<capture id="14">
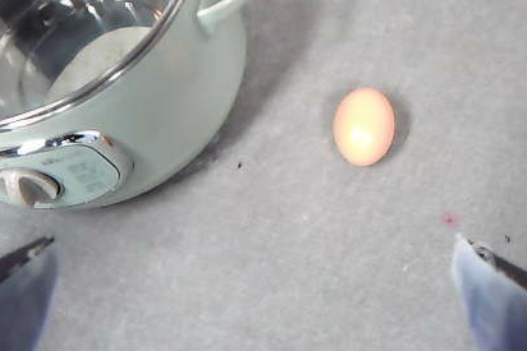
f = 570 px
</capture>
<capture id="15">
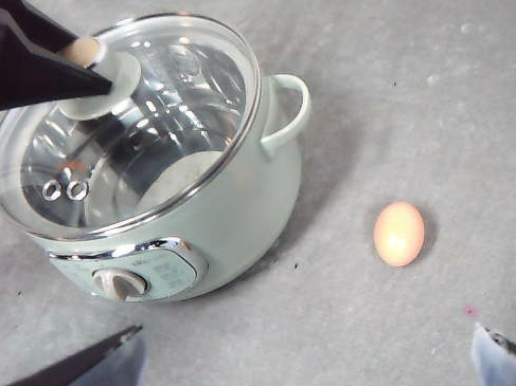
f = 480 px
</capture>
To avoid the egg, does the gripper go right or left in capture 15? Left
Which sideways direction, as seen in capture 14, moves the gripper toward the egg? Right
